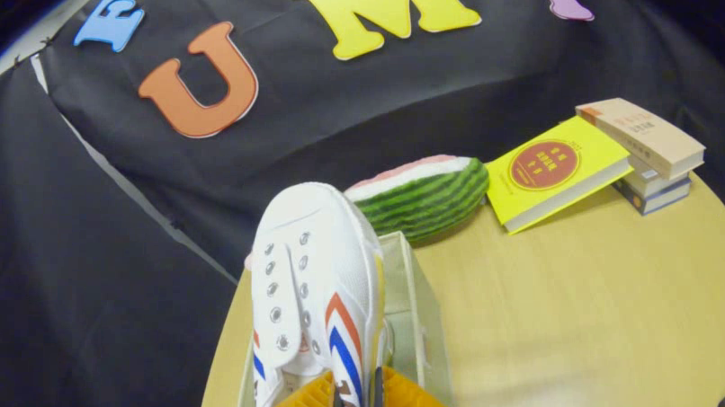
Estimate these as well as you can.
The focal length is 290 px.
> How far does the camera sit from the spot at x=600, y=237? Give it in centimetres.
36
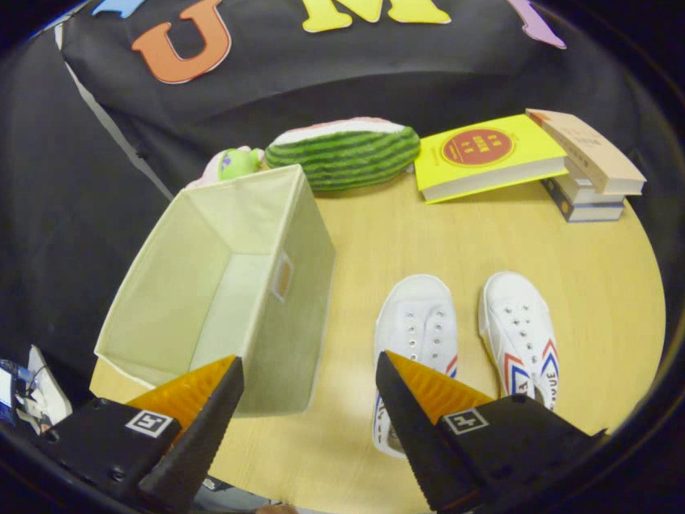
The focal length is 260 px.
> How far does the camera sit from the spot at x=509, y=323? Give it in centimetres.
23
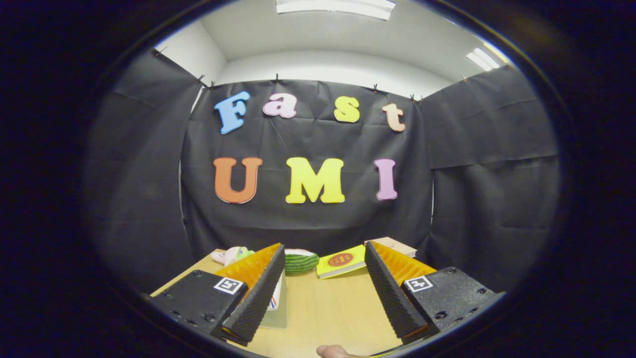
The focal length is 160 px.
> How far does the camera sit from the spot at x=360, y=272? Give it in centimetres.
68
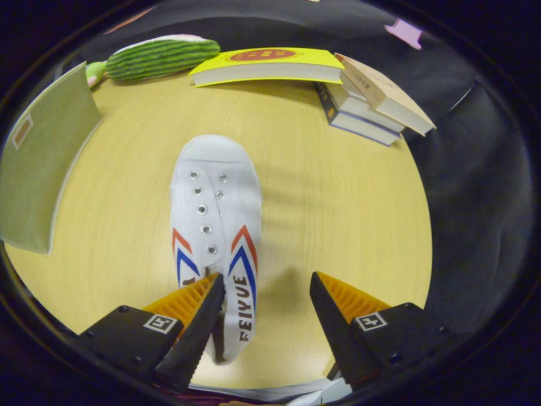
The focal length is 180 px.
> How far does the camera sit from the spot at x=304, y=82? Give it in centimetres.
37
